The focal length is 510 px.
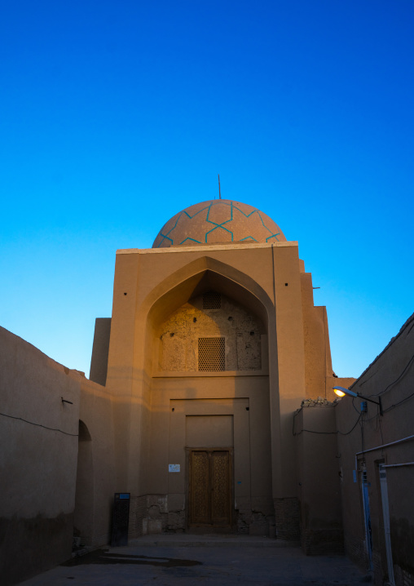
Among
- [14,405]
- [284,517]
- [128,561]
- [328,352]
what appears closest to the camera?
[14,405]

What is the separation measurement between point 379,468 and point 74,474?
5.10 metres

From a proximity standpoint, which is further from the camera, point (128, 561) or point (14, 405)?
point (128, 561)

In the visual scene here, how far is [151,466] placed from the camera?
41.0ft

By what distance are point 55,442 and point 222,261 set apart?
6.40m

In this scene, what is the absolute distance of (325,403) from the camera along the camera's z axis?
991 centimetres

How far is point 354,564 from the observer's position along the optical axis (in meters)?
7.98

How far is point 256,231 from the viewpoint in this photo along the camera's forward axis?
48.3 ft

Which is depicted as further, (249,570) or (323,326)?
(323,326)

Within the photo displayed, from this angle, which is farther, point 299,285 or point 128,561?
point 299,285

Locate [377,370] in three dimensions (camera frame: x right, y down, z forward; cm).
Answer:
(213, 96, 640)

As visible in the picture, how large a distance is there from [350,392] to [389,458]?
1037 mm

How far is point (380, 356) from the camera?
20.5 feet

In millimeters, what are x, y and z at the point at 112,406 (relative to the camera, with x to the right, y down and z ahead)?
(-2141, 2567, 11656)

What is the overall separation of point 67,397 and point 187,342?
5.40 meters

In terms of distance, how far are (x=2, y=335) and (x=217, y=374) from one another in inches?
290

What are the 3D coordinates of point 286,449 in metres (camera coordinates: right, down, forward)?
(1.73, 3.39, 11.13)

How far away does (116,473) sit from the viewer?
1120cm

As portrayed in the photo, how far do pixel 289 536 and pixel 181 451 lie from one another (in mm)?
3294

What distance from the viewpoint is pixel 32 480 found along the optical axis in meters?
7.23

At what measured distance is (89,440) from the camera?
10117mm

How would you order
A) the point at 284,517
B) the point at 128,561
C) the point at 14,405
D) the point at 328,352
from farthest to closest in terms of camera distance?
1. the point at 328,352
2. the point at 284,517
3. the point at 128,561
4. the point at 14,405

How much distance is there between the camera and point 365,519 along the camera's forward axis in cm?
736
